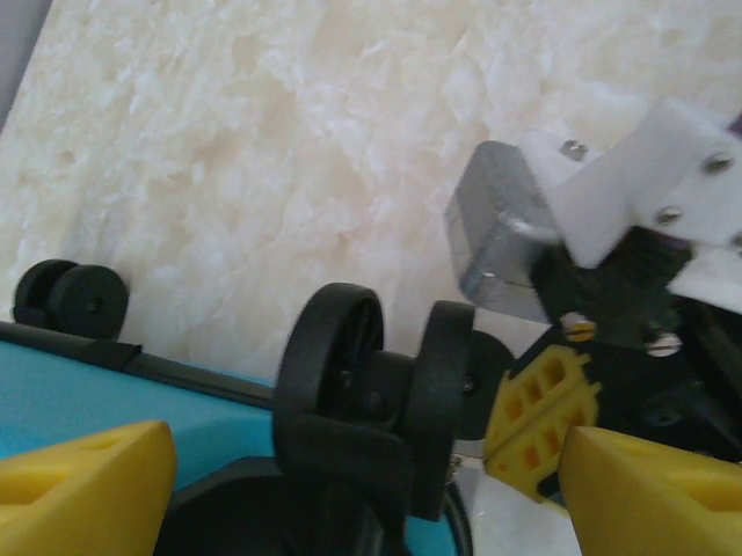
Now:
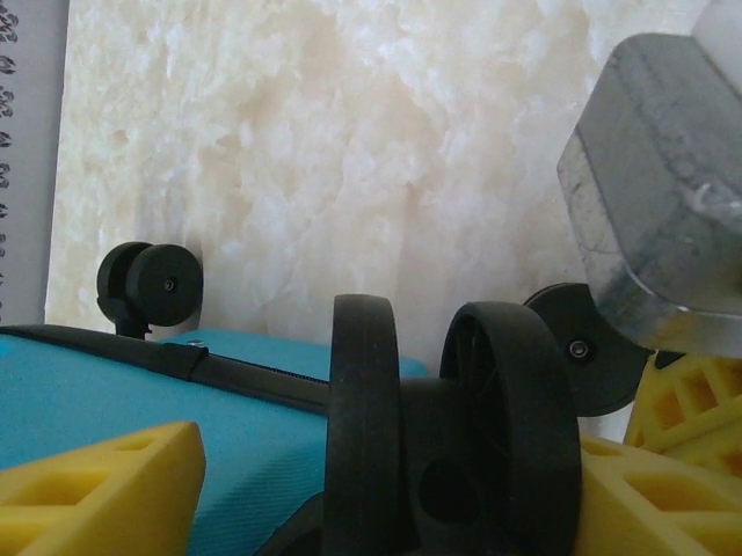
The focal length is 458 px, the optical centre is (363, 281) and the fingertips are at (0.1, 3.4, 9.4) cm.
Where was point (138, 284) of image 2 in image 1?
[62, 299]
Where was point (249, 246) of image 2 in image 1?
[184, 272]
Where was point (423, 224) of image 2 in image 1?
[349, 268]
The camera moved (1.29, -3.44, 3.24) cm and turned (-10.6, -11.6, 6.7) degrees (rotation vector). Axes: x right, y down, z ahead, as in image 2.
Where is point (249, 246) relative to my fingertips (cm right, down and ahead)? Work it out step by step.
Same point in image 1: (184, 272)
Lens distortion: small
Without the rotation = (184, 272) rotated by (10.6, 11.6, -6.7) degrees = (278, 204)
Shift in y = 204 − 246 = -42 px
Pixels from centre = 204 − 281 = -77 px
Depth = (focal length × move down − pixels from centre × move ahead) ÷ shift = (458 × (-3.44) − (-77) × 3.24) ÷ (-42) = (-1575.52 − (-249.48)) ÷ (-42) = -1326.04 ÷ (-42) = 31.6 cm
Right of the camera = (x − centre x) × depth ÷ focal length = (249 − 363) × 31.6 ÷ 458 = -7.9 cm
Down from the camera = (y − centre y) × depth ÷ focal length = (246 − 281) × 31.6 ÷ 458 = -2.4 cm
Offset = (right, down, depth) − fingertips = (-7.9, -2.4, 31.6) − (0.1, 3.4, 9.4) = (-8.0, -5.8, 22.2) cm
Would the fingertips close on that exact spot? no
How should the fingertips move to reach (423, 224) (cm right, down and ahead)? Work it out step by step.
Same point in image 1: (349, 268)
Lens distortion: small
Without the rotation = (349, 268) rotated by (10.6, 11.6, -6.7) degrees = (437, 177)
Shift in y = 177 − 224 = -47 px
Pixels from centre = 177 − 281 = -104 px
Depth = (focal length × move down − pixels from centre × move ahead) ÷ shift = (458 × (-3.44) − (-104) × 3.24) ÷ (-47) = (-1575.52 − (-336.96)) ÷ (-47) = -1238.56 ÷ (-47) = 26.4 cm
Right of the camera = (x − centre x) × depth ÷ focal length = (423 − 363) × 26.4 ÷ 458 = 3.5 cm
Down from the camera = (y − centre y) × depth ÷ focal length = (224 − 281) × 26.4 ÷ 458 = -3.3 cm
Offset = (right, down, depth) − fingertips = (3.5, -3.3, 26.4) − (0.1, 3.4, 9.4) = (3.4, -6.7, 17.0) cm
Would the fingertips close on that exact spot? no
